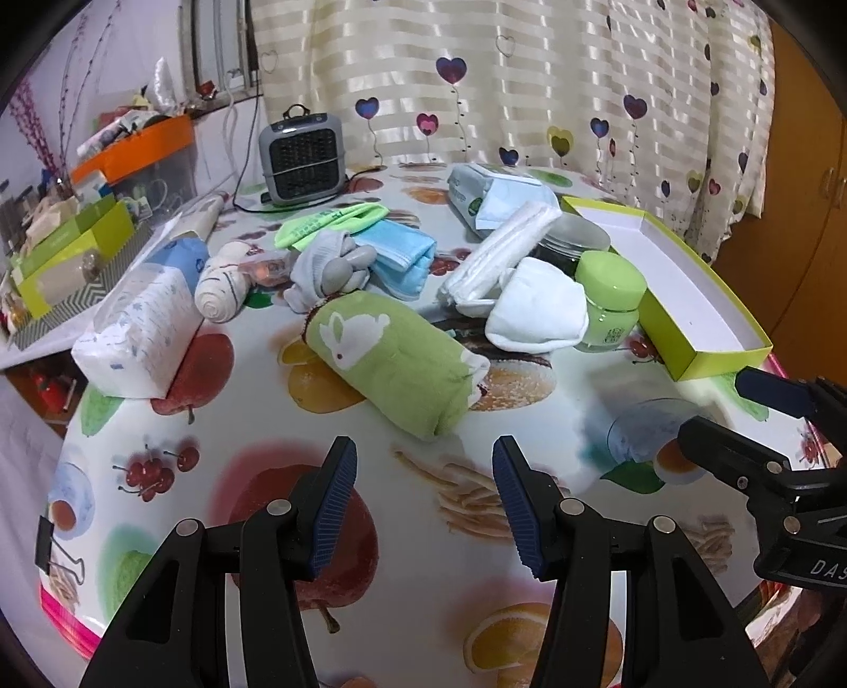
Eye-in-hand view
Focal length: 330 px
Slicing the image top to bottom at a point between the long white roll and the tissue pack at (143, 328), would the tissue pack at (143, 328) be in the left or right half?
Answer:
left
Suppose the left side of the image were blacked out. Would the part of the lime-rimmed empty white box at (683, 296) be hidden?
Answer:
no
